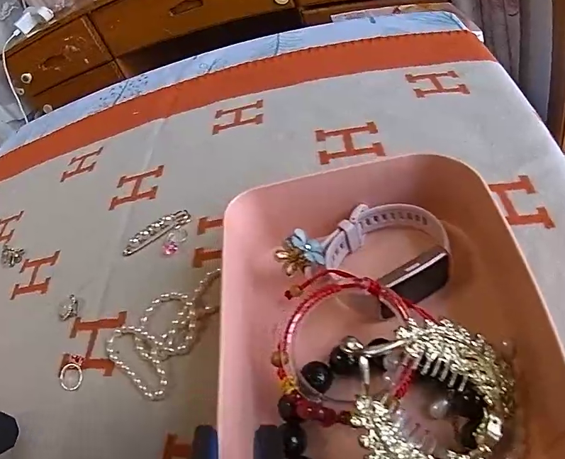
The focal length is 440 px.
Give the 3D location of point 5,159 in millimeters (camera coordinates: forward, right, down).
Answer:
(529, -389, -121)

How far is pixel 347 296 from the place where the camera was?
20.5 cm

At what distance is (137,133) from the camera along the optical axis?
1.381ft

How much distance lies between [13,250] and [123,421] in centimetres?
23.6

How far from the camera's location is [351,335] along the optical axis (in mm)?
197

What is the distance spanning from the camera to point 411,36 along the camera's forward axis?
1.375 feet

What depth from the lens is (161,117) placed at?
429 millimetres

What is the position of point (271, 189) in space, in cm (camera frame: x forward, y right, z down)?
(22.7, -0.5, -2.1)

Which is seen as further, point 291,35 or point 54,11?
point 54,11

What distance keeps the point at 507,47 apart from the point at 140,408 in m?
1.027

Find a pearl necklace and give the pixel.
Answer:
(161,333)

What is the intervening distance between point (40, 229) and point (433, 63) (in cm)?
39.3

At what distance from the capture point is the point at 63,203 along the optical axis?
37.6 cm

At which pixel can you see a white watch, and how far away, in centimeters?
(380,224), 23.9 centimeters

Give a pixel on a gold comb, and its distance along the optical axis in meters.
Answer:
[437,404], 0.161 meters

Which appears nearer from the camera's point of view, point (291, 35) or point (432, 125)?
point (432, 125)

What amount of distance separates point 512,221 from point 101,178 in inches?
13.38

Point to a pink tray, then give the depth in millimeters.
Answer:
(501, 281), 181 millimeters

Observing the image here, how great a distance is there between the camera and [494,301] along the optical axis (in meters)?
0.189

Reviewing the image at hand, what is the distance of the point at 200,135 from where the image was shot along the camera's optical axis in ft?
1.240
